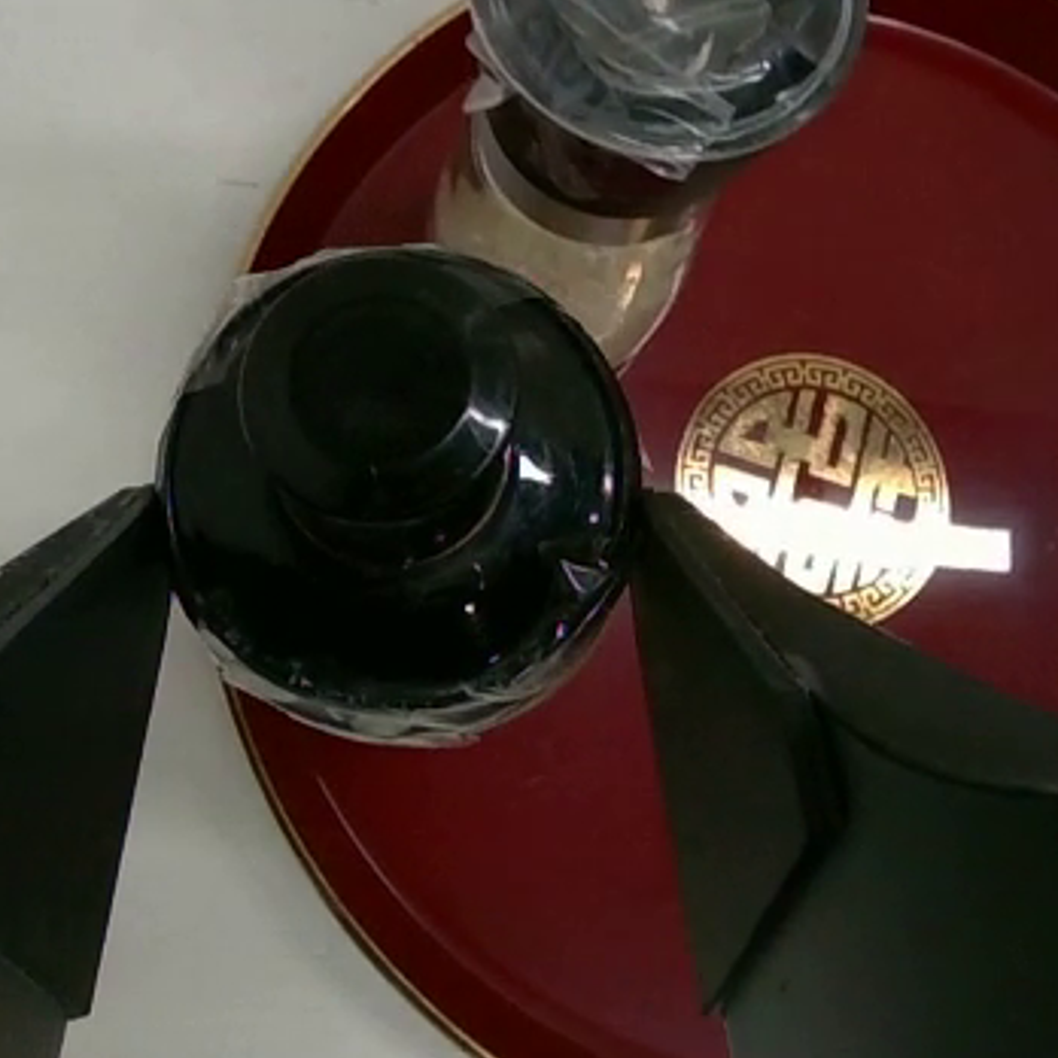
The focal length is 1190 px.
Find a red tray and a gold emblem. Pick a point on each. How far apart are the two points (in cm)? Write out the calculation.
Red tray: pixel (1029, 266), depth ≈ 31.9 cm
Gold emblem: pixel (813, 463), depth ≈ 30.0 cm
Gap across the image ≈ 8.3 cm
Depth gap = 31.9 - 30.0 = 1.9 cm
Straight-line distance = sqrt(gap across the image^2 + depth gap^2) = sqrt(8.3^2 + 1.9^2) = 8.5 cm
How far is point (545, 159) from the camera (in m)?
0.195
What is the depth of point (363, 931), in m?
0.247
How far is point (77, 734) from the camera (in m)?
0.112
